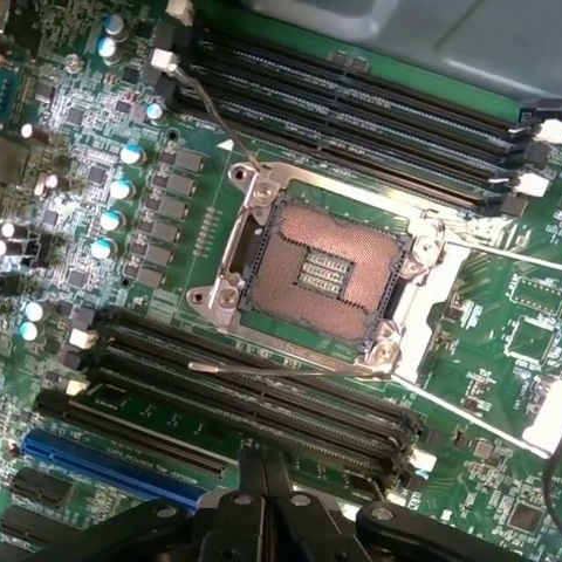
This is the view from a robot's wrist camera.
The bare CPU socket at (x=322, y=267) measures 2 inches across.
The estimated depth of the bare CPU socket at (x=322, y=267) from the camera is 8 inches.
